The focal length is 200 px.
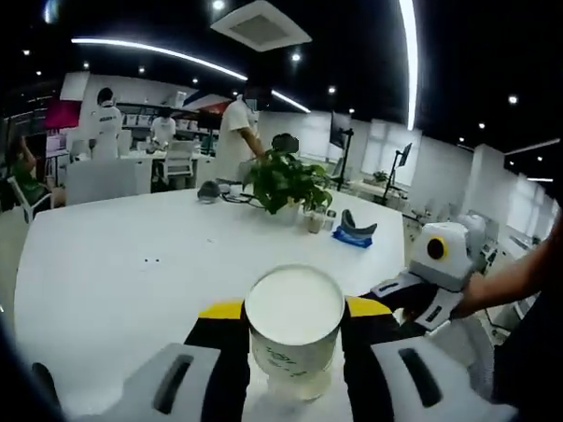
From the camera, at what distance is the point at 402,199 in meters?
2.844

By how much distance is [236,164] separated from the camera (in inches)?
60.71

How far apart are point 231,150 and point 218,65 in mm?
2991

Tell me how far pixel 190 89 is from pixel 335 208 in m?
5.575

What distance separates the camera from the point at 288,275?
107 millimetres

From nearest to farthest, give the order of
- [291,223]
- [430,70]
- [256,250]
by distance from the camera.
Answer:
[256,250]
[291,223]
[430,70]

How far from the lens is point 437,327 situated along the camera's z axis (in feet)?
0.361

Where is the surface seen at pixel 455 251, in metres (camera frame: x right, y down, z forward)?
(0.171, 0.042, 0.136)

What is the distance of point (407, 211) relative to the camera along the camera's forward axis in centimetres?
443.7

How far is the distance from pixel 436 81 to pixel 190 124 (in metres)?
5.786

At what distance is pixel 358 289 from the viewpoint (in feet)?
1.642

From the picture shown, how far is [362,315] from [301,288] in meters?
0.036

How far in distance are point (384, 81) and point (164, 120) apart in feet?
14.561

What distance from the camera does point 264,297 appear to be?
0.315ft

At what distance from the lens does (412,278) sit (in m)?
0.184

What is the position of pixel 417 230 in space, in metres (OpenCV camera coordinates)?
(3.171, 0.468, 3.806)

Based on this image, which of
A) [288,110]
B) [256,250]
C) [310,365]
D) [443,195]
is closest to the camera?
[310,365]

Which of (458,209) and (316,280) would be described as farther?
(458,209)

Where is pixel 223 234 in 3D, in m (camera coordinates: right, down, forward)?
(-0.209, 0.086, 0.688)

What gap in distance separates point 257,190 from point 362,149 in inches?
207.33

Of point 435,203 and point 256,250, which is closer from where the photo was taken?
point 256,250

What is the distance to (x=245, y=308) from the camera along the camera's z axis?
9.7cm

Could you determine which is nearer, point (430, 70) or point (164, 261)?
point (164, 261)
